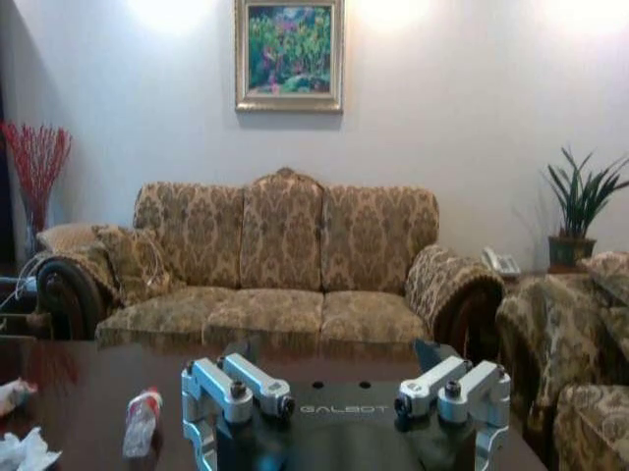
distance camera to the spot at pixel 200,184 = 7 feet
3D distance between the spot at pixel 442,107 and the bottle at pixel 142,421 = 8 feet
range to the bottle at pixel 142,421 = 2 feet
